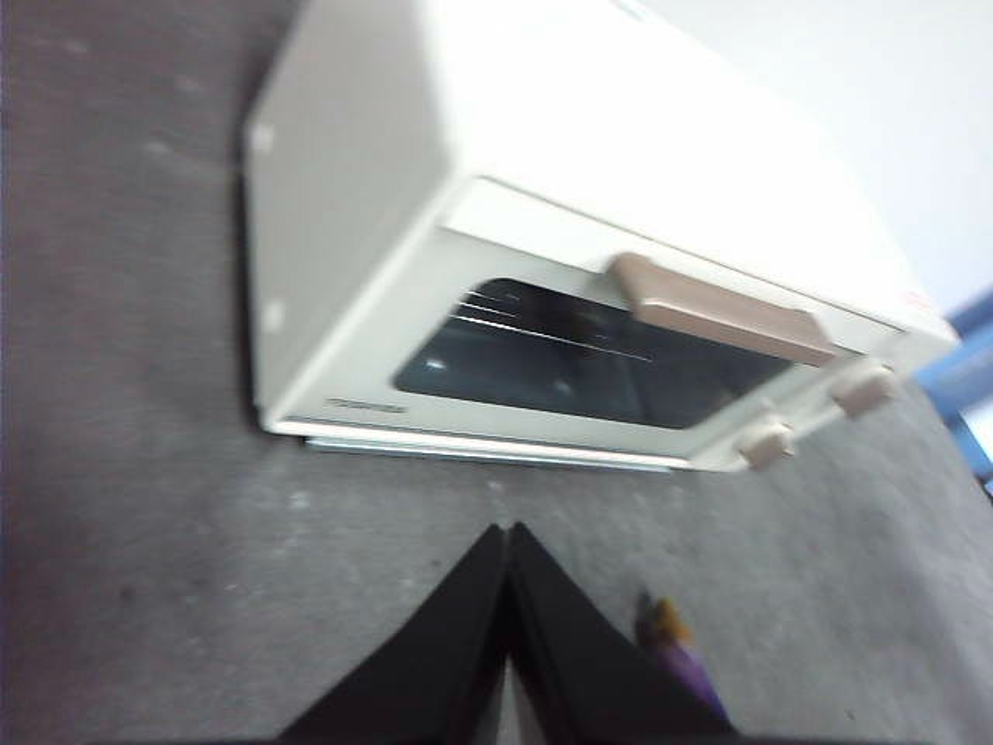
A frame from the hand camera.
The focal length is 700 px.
Q1. Tell me how to nudge the arm so it's aiming right at the oven at column 466, row 154. Tell me briefly.
A1. Move the gripper 0.014 metres left and 0.058 metres up.

Q2. Is the eggplant at column 678, row 660 still farther away than 0.094 metres along the line the tool tip is pointing? (yes/no)
A2. yes

Q3. Is the oven at column 466, row 154 beyond where the jaws end up after a 0.2 metres advance along their pointing direction? (yes/no)
A3. no

